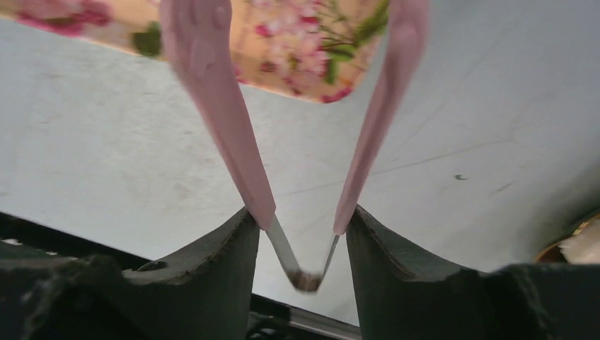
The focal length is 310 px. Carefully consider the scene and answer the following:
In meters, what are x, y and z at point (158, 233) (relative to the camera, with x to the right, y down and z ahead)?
(-0.131, 0.057, 0.277)

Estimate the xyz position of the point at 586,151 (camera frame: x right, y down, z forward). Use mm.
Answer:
(233, -16, 247)

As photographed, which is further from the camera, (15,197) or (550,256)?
(550,256)

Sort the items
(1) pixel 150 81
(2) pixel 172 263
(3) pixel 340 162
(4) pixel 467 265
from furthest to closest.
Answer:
(4) pixel 467 265 → (3) pixel 340 162 → (1) pixel 150 81 → (2) pixel 172 263

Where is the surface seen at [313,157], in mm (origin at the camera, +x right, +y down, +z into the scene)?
(9, -10, 233)

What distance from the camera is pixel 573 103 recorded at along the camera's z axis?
21.7cm

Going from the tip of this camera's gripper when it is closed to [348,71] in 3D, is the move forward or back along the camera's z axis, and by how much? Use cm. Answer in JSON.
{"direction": "forward", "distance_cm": 3.1}

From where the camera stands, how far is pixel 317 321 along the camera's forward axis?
0.422 metres

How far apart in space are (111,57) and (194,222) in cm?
14.8

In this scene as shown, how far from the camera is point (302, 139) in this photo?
22.2 cm

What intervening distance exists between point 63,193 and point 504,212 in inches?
15.31

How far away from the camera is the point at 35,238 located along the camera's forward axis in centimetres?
27.4

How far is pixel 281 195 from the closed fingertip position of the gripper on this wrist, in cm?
10.8

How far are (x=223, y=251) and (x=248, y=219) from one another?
0.035 metres

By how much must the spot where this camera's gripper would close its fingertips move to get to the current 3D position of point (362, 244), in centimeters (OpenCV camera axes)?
(2.1, 0.7, -4.6)

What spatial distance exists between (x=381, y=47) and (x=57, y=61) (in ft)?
0.623

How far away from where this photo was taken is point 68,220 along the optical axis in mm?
259

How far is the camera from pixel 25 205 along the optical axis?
9.63 inches

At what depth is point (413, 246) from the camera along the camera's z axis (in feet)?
0.290

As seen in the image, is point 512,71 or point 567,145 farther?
point 567,145

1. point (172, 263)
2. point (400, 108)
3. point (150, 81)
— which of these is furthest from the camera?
point (400, 108)

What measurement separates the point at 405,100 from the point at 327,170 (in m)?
0.078

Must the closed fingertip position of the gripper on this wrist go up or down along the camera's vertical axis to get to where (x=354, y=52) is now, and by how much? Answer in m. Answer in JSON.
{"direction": "up", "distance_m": 0.087}

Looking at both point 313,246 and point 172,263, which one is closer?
point 172,263

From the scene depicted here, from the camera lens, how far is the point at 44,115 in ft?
0.642

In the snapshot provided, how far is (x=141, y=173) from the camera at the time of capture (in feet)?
0.759

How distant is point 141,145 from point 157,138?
0.55 inches
